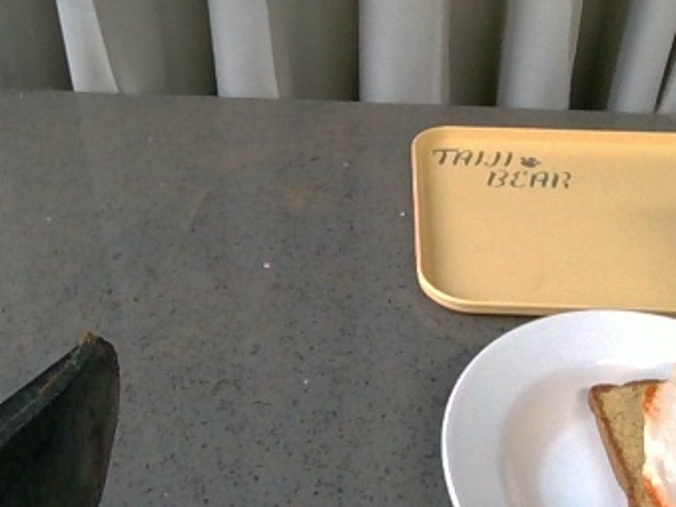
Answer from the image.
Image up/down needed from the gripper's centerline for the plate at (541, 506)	Down.
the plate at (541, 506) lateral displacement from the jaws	Right: 7.5 centimetres.
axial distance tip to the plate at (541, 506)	16.9 centimetres.
